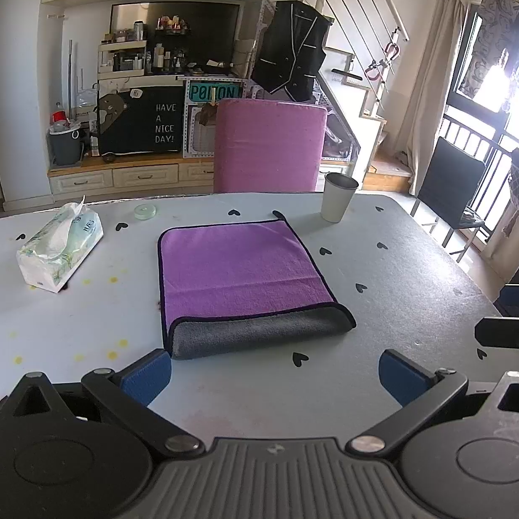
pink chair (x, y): column 270, row 144
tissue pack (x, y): column 61, row 247
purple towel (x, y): column 238, row 270
